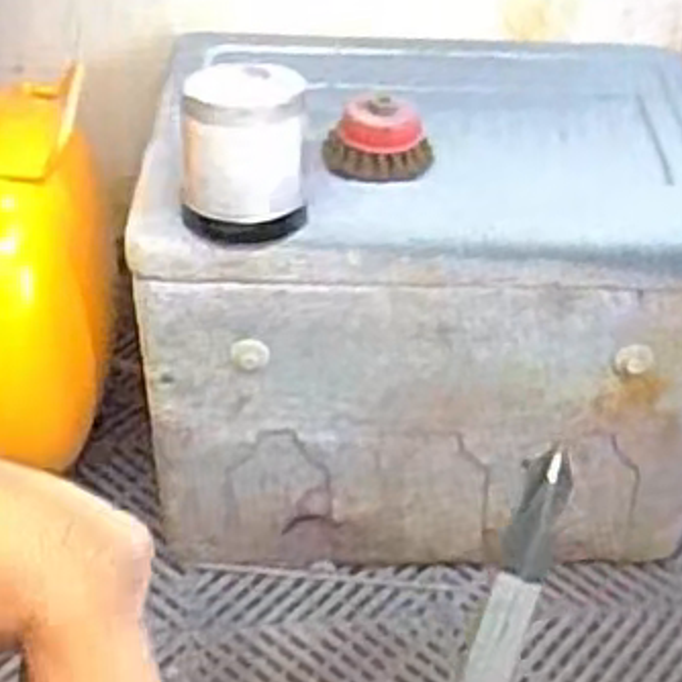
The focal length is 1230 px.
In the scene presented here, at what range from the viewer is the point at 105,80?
1034 mm

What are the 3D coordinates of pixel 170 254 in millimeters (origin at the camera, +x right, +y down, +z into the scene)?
(-110, -56, 800)

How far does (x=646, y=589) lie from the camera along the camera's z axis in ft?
3.278

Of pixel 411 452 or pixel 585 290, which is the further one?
pixel 411 452

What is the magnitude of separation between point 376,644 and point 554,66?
475mm

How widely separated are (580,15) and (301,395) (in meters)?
0.461

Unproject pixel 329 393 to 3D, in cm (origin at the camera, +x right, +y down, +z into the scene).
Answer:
(-0.8, 3.6, 87.1)

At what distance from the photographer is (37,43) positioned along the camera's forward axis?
1.021m

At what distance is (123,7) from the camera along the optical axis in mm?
1015

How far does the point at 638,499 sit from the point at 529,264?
0.831 feet

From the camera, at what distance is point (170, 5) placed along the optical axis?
3.324 feet

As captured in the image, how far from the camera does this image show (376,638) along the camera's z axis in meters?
0.960

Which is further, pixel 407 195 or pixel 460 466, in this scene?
pixel 460 466

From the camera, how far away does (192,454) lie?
35.94 inches

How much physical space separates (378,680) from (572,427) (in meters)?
0.238

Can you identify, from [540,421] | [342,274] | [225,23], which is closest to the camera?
[342,274]

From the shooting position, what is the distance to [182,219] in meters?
0.792

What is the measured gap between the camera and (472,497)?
956mm

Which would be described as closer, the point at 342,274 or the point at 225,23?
the point at 342,274

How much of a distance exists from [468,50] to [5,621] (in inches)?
35.23

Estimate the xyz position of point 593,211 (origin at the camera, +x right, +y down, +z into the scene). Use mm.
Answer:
(171, -88, 822)

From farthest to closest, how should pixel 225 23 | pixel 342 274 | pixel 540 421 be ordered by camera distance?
pixel 225 23 > pixel 540 421 > pixel 342 274

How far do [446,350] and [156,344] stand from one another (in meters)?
0.197
